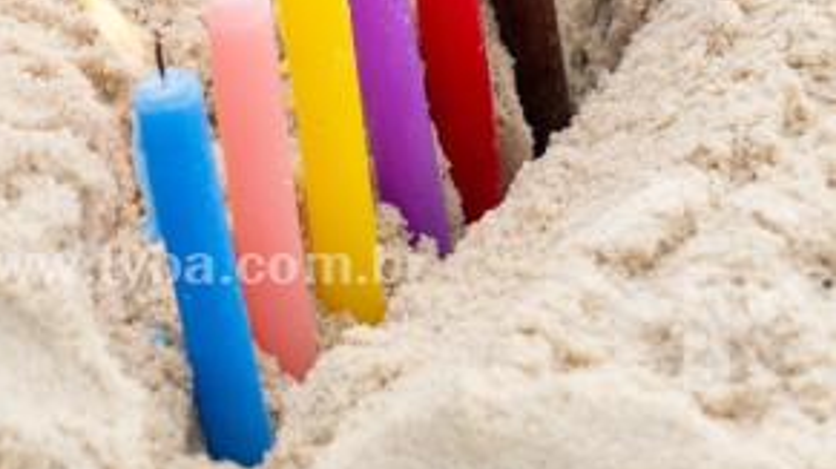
Query: If I'm looking through this camera, how far away is the pink candle at [254, 145]?
Result: Around 83.2 cm
Query: Tell me how far into the scene the blue candle at [199, 263] sits, measured from the camera.
Result: Around 81.5 cm
Query: How far is the purple candle at [386, 41] from me, looking through this camera?
Result: Around 88.9 cm
Query: How far off is the pink candle at [254, 145] from the purple candle at [386, 41]?
Result: Around 7.3 cm
Query: Is it more than 40 cm from the camera to pixel [334, 67]? Answer yes or no.
Result: Yes
